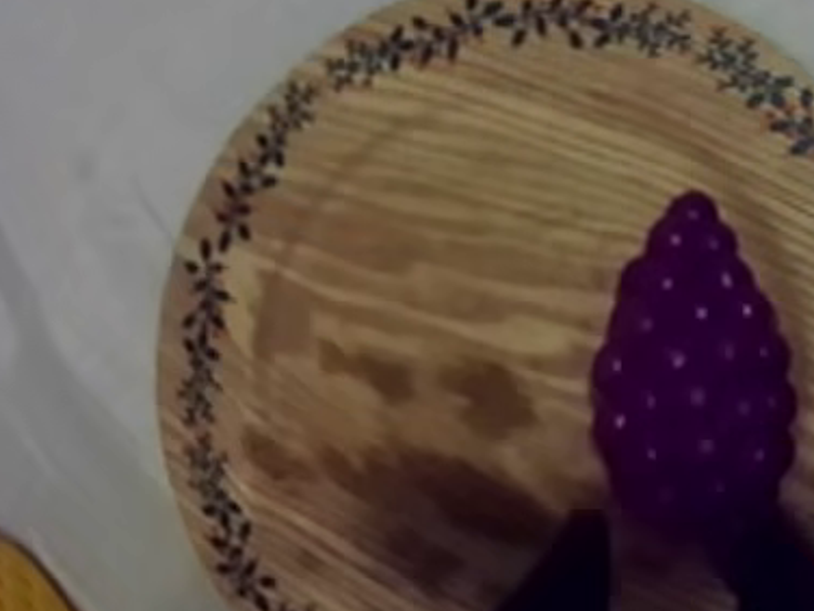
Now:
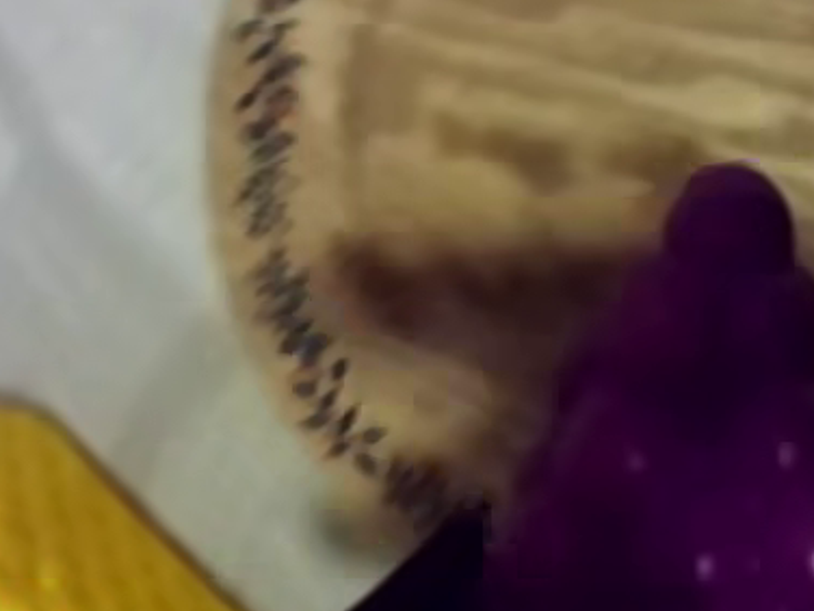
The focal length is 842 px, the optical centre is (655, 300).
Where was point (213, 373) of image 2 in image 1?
[156, 529]
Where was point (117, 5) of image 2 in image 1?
[100, 236]
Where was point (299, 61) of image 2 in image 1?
[224, 296]
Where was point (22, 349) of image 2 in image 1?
[10, 497]
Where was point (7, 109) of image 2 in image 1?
[12, 304]
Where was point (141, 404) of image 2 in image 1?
[101, 549]
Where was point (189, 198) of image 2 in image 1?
[146, 392]
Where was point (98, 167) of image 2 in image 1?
[79, 361]
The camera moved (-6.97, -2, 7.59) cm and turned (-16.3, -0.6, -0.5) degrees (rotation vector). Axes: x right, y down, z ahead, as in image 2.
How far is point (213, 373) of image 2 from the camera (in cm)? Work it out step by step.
Match in image 1: (156, 529)
Lens distortion: too large to triangulate
Estimated depth ≈ 28.7 cm
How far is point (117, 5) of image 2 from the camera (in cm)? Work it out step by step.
Match in image 1: (100, 236)
Lens distortion: too large to triangulate
Estimated depth ≈ 26.5 cm
